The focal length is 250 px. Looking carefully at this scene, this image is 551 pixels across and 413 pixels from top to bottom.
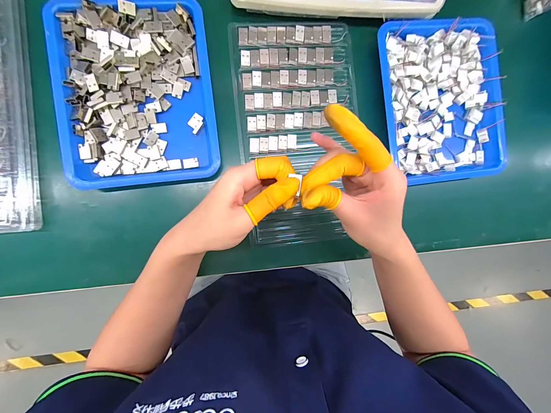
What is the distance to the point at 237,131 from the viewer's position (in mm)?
335

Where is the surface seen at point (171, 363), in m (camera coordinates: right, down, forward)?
(-0.094, 0.142, 0.230)

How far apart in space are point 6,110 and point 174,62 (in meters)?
0.19

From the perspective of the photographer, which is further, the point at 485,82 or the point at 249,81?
the point at 485,82

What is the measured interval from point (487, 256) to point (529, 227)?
1.48 m

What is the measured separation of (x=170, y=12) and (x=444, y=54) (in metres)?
0.37

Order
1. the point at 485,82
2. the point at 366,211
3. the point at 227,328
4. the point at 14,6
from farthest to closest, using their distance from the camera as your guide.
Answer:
the point at 485,82
the point at 14,6
the point at 227,328
the point at 366,211

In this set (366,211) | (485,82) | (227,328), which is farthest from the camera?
(485,82)

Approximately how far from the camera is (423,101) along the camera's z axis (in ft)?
1.18

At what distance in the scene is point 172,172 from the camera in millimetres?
317

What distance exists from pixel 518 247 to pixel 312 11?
1.72 meters

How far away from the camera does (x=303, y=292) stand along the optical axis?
0.35 m

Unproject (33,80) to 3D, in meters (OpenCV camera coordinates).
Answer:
(-0.290, -0.151, 0.304)

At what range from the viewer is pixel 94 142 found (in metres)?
0.30

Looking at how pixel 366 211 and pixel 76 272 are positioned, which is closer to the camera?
pixel 366 211

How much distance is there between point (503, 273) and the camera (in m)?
1.48

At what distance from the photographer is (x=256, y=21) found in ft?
1.08

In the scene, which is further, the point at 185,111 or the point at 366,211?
the point at 185,111

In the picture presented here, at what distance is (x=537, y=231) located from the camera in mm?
400

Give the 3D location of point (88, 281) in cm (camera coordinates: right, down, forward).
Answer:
(-23.2, 9.3, 31.5)

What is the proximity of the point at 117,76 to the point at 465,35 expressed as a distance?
455mm

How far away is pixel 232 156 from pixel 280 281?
21.2 cm

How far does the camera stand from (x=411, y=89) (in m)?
0.35
